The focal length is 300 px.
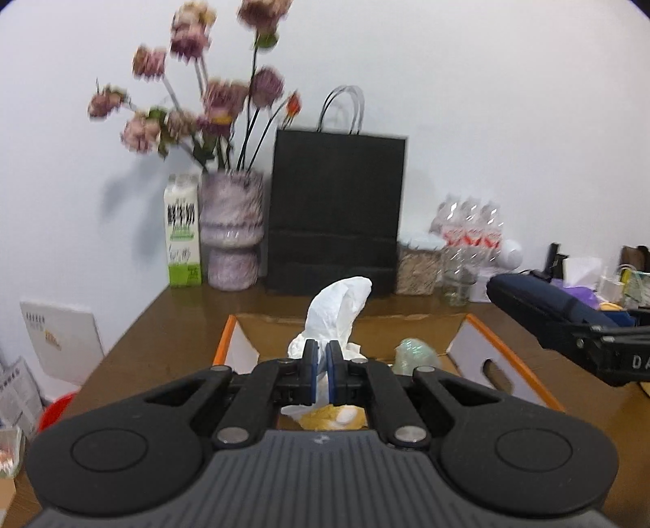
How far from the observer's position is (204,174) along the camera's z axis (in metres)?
0.533

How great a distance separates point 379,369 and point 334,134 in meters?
0.519

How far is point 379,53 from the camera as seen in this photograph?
1.819 ft

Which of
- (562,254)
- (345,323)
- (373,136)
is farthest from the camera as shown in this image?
(562,254)

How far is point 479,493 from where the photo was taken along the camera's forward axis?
38 millimetres

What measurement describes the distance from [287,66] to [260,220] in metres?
0.358

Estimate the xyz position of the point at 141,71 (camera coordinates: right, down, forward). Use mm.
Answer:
(-313, -348, 370)

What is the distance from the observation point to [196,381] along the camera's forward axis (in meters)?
0.084

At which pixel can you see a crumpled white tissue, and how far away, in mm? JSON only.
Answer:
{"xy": [339, 308], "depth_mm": 165}

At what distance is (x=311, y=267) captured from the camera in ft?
1.959

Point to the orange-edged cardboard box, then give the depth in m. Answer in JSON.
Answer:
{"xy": [471, 352], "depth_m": 0.373}

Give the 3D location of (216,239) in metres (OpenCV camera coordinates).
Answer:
(-0.204, -0.063, 0.559)

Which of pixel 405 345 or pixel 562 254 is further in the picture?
pixel 562 254

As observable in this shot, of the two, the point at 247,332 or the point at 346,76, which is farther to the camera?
the point at 346,76

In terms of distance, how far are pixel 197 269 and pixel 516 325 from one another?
0.679 metres

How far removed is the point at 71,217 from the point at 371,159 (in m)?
0.815

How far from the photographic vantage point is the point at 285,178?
0.547 metres

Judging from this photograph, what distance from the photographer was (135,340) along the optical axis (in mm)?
400

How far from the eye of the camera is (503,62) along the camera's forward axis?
0.551m
